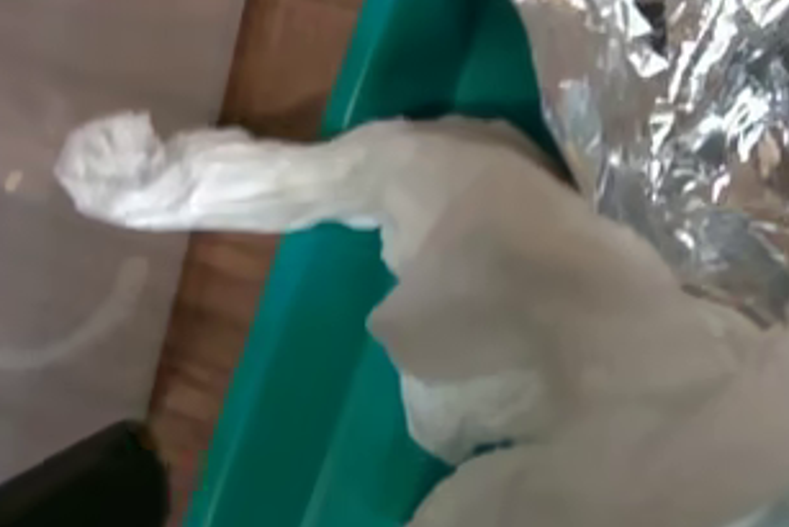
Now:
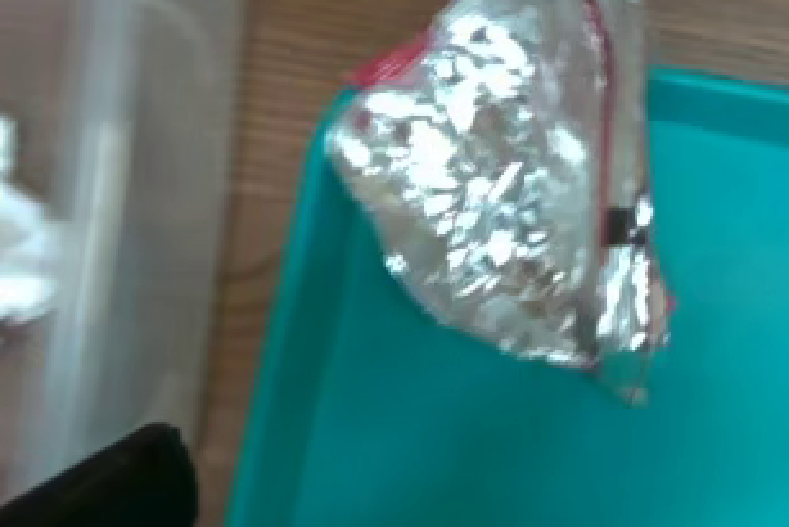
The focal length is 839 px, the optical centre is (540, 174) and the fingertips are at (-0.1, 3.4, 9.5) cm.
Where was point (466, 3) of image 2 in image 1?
out of view
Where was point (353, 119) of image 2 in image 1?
out of view
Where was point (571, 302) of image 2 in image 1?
out of view
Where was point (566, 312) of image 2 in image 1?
out of view
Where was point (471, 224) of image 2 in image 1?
[705, 68]
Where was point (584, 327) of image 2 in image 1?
out of view
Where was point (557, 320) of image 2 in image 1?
out of view
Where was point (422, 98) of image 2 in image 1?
out of view
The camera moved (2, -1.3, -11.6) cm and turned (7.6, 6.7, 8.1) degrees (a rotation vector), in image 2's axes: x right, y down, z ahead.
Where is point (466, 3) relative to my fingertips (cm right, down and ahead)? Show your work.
In image 1: out of view, so can't triangulate
Estimated depth ≈ 23.3 cm
Right of the camera = (x − centre x) × depth ÷ focal length = (466 − 540) × 23.3 ÷ 839 = -2.1 cm
Down from the camera = (y − centre y) × depth ÷ focal length = (3 − 174) × 23.3 ÷ 839 = -4.7 cm
From the fingertips = (right, down, depth) − fingertips = (-2.1, -4.7, 23.3) − (-0.1, 3.4, 9.5) = (-2.0, -8.1, 13.8) cm
Between the fingers? no
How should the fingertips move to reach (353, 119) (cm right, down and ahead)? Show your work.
In image 1: out of view, so can't triangulate
Estimated depth ≈ 22.9 cm
Right of the camera = (x − centre x) × depth ÷ focal length = (353 − 540) × 22.9 ÷ 839 = -5.1 cm
Down from the camera = (y − centre y) × depth ÷ focal length = (119 − 174) × 22.9 ÷ 839 = -1.5 cm
From the fingertips = (right, down, depth) − fingertips = (-5.1, -1.5, 22.9) − (-0.1, 3.4, 9.5) = (-5.0, -4.9, 13.4) cm
Between the fingers? no
